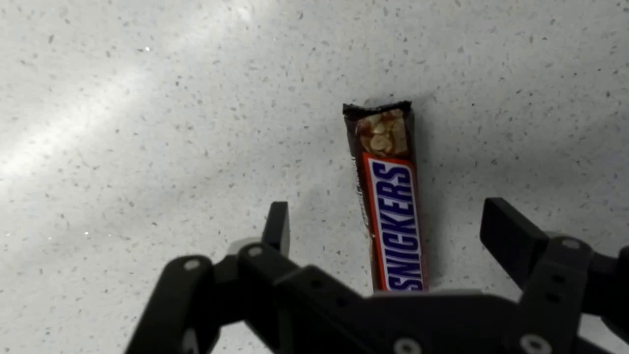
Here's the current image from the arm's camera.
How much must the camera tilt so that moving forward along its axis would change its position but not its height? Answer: 75 degrees
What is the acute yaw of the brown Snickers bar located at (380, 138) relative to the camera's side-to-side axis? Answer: 82 degrees
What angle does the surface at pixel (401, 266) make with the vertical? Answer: 89 degrees
